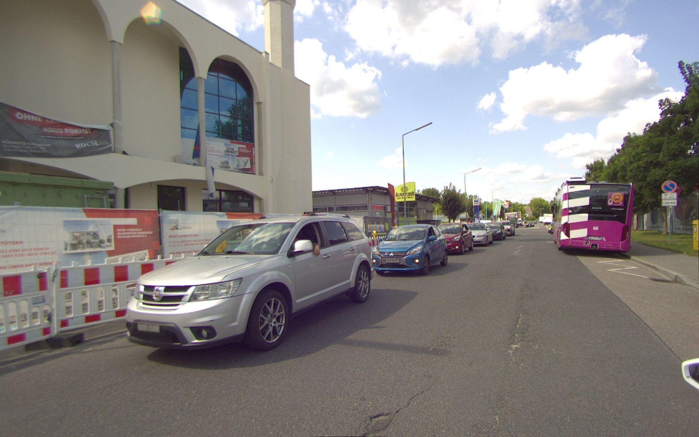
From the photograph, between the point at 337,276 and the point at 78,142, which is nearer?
the point at 337,276

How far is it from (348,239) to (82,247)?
5000 mm

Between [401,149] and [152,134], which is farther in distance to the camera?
[401,149]

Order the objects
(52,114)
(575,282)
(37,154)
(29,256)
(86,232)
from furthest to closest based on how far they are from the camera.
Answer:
(52,114)
(37,154)
(575,282)
(86,232)
(29,256)

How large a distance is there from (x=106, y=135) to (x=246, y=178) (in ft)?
23.0

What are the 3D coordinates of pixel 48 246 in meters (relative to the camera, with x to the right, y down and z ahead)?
(-5.31, 0.43, 6.27)

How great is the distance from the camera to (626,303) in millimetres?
6299

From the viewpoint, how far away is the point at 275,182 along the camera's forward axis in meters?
23.6

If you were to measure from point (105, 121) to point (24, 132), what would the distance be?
13.3 ft

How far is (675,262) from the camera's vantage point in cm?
1146

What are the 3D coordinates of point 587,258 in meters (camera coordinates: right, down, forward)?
(8.74, 1.33, 13.30)

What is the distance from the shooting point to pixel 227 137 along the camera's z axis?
2096 centimetres

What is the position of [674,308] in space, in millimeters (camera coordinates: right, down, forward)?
(5381, 1408, 5978)

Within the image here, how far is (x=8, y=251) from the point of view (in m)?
5.70

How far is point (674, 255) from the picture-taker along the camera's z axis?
1333 centimetres

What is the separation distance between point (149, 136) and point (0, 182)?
36.1 feet

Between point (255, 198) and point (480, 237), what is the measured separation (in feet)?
45.7

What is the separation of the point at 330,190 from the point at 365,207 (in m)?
4.32

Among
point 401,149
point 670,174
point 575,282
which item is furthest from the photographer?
point 401,149

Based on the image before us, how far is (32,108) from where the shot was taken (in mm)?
14052

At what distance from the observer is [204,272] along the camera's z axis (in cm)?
404

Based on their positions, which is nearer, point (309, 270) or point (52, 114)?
point (309, 270)

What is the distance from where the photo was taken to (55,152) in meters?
12.4
